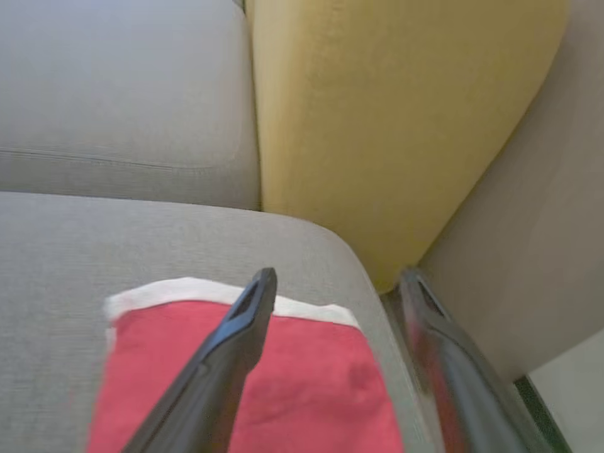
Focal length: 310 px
Prompt: I'm wondering how far the point at x=517, y=92 is from the point at x=536, y=341.
(a) 14.6 inches
(b) 8.4 inches
Response: a

Prompt: the point at x=177, y=86 or the point at x=501, y=126 nearer to camera
(a) the point at x=177, y=86
(b) the point at x=501, y=126
Response: b

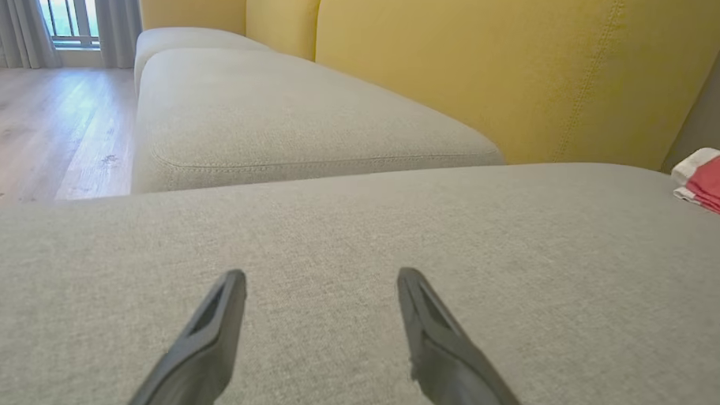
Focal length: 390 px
Prompt: I'm wondering how far the point at x=117, y=264 is from the point at x=256, y=140.
(a) 3.3 inches
(b) 6.6 inches
(c) 13.3 inches
Response: c

Prompt: the point at x=256, y=140 or the point at x=165, y=39 nearer to camera
(a) the point at x=165, y=39
(b) the point at x=256, y=140
Response: b

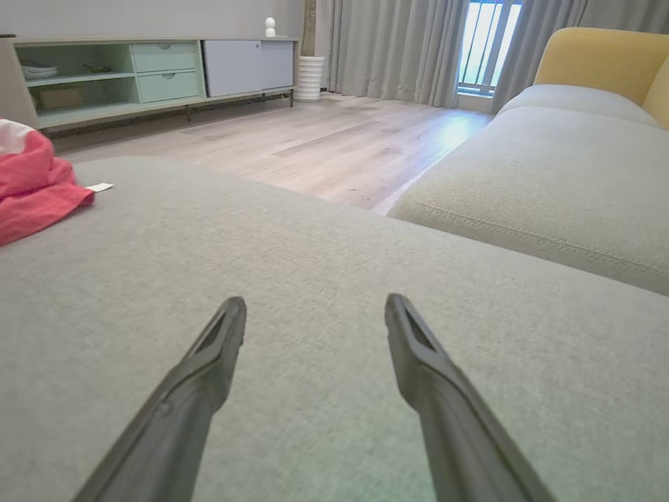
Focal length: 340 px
Prompt: I'm wondering how far the point at x=587, y=260 is from the point at x=39, y=316.
(a) 9.6 inches
(b) 46.3 inches
(c) 21.0 inches
Response: c

Prompt: the point at x=640, y=130 or the point at x=587, y=260 nearer to camera
(a) the point at x=587, y=260
(b) the point at x=640, y=130
Response: a

